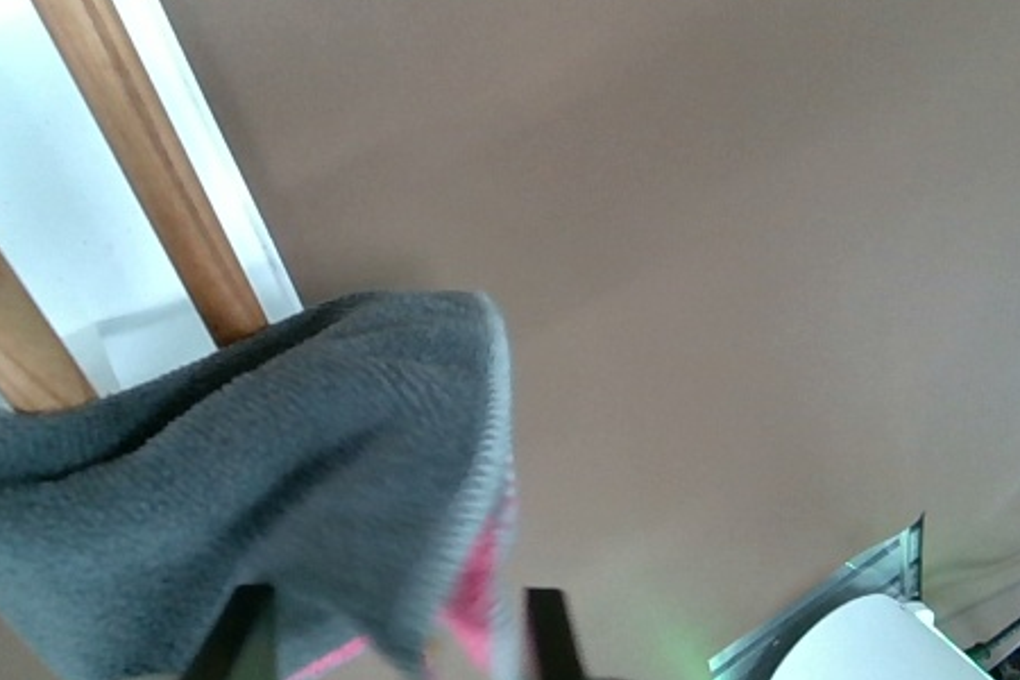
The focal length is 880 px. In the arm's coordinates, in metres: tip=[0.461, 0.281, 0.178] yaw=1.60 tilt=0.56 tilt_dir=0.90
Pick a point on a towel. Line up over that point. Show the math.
Towel: pixel (325, 461)
Spot straight below the gripper: (400, 634)
Error right in the image: about -0.002 m
Error up in the image: about 0.017 m
Image right, in the arm's axes = (cos(yaw), sin(yaw)) = (cos(1.60), sin(1.60)) = (-0.029, 1.000)
Image up, in the arm's axes = (-sin(yaw), cos(yaw)) = (-1.000, -0.029)
Move = error right * image right + error up * image up = -0.002 * (-0.029, 1.000) + 0.017 * (-1.000, -0.029) = (-0.017, -0.002) m
Goal = tip + move = (0.461, 0.281) + (-0.017, -0.002) = (0.444, 0.279) m
Distance to move = sqrt((-0.017)^2 + (-0.002)^2) = 0.017 m
Lined up before moving (within 0.02 m)? 0.017 < 0.02, so yes
